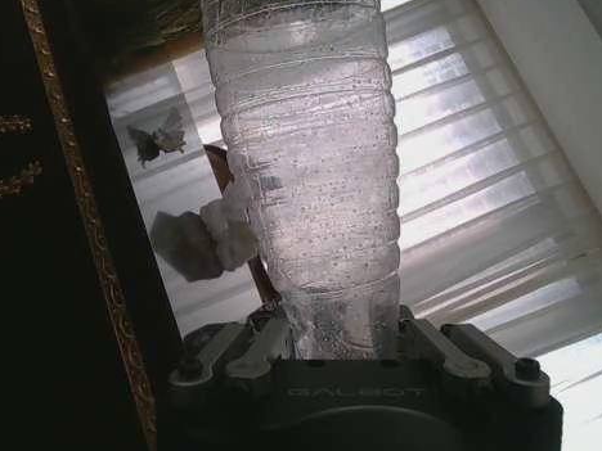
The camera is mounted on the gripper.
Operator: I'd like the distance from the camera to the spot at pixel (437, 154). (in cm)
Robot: Roughly 268.0 cm from the viewpoint.
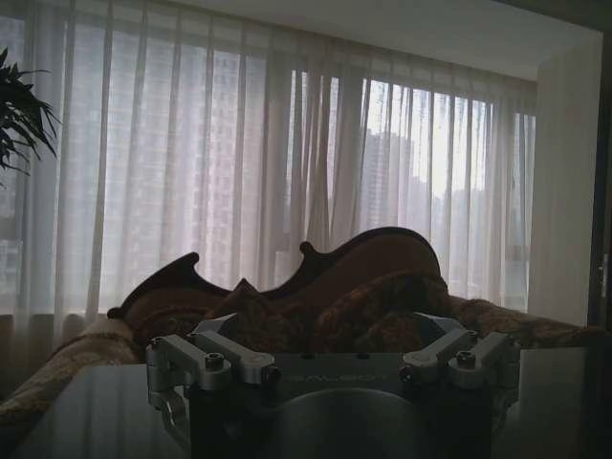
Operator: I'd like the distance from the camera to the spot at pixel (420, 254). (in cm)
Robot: Roughly 201.8 cm from the viewpoint.
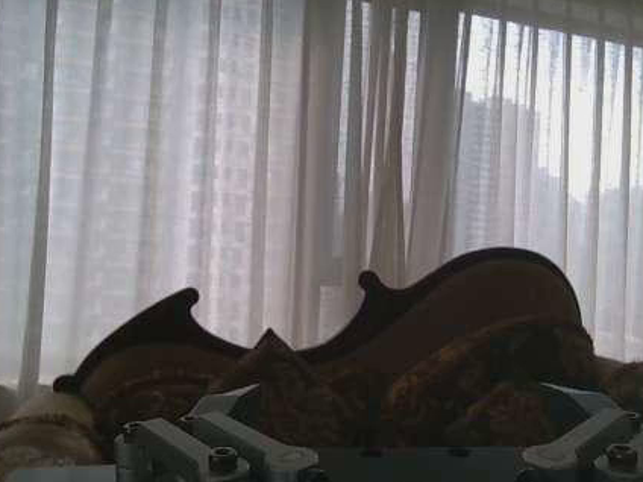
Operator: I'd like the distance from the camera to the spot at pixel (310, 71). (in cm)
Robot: Roughly 247.1 cm from the viewpoint.
